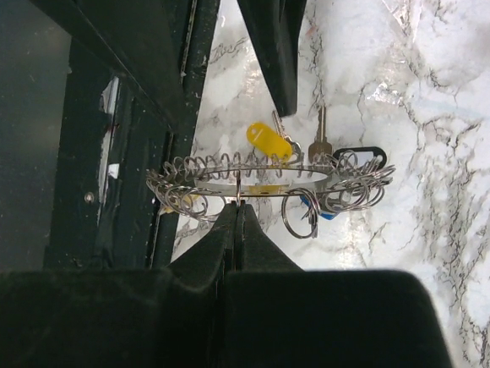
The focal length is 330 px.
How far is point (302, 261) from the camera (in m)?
0.320
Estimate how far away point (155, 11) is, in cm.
12.7
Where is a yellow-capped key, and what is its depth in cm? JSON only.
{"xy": [263, 137], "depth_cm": 31.4}
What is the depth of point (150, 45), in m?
0.124
